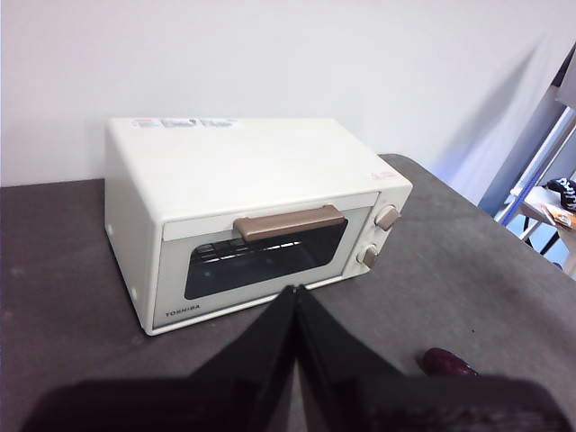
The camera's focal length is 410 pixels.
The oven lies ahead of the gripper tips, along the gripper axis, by 12.0 inches.
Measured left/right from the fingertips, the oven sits 1.9 inches to the left.
